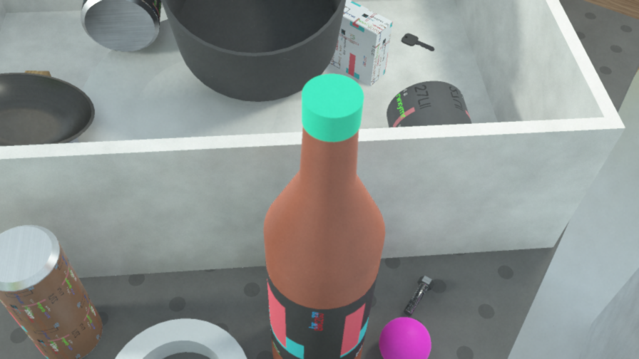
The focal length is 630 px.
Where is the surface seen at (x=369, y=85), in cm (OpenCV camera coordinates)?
(5.8, -11.0, 73.5)

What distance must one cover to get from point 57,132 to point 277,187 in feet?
0.781

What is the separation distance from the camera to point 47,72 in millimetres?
699

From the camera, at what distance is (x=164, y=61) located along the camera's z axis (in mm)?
660

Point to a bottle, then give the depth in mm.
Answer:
[324,233], 356 mm

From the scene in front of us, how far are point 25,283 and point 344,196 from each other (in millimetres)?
233

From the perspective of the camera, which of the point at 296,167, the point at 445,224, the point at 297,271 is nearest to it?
the point at 297,271

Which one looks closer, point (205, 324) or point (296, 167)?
point (296, 167)

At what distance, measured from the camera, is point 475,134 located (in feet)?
1.539

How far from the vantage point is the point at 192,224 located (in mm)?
526

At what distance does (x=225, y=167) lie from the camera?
472 mm

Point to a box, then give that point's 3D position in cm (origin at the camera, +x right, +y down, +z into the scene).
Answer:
(362, 43), at (4.8, -15.0, 70.0)

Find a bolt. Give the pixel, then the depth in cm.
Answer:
[418,294], 56.6 cm

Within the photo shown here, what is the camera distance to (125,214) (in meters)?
0.507

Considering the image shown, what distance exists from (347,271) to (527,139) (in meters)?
0.195

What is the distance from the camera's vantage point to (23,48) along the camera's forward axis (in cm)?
76.0

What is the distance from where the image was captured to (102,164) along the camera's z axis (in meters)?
0.456

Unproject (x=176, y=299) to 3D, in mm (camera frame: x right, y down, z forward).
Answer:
(-128, 107, 566)

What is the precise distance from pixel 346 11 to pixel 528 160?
0.295 metres

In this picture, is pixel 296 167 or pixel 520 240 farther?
pixel 520 240

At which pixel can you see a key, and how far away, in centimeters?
(414, 40), 78.5 centimeters
